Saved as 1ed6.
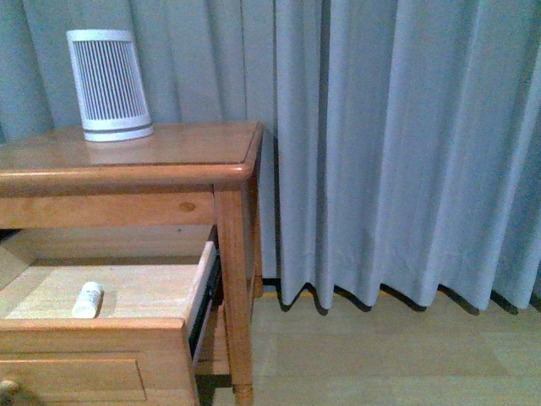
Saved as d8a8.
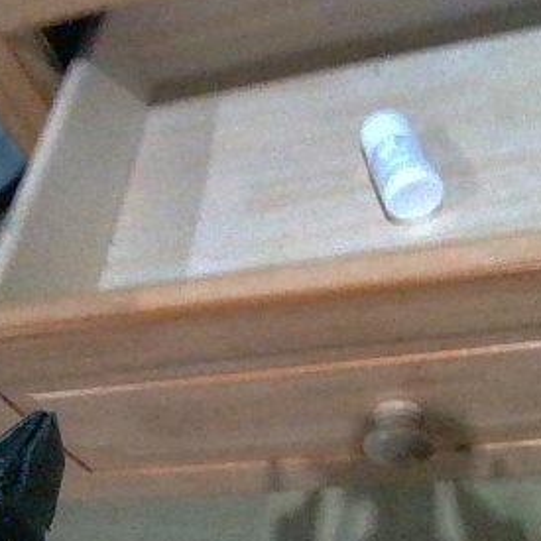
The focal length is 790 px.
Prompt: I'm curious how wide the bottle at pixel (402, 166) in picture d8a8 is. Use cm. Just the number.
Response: 3.0

